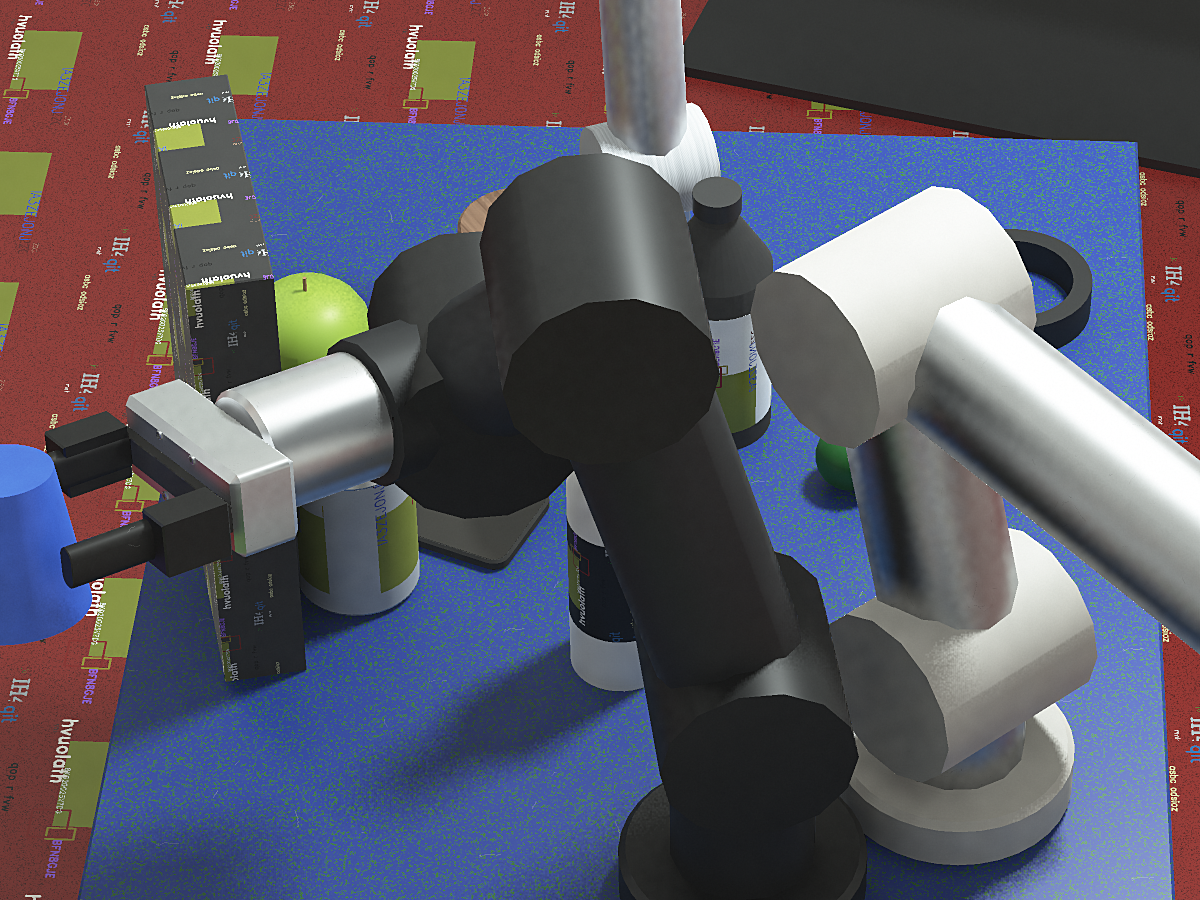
From the lens, the box at 223,337 is about 2.39 meters away.
The depth of pixel 369,268 is 2.85 meters.
The range from the camera to pixel 807,717 is 2.27 meters.
The camera sees pixel 517,284 at a depth of 2.11 meters.
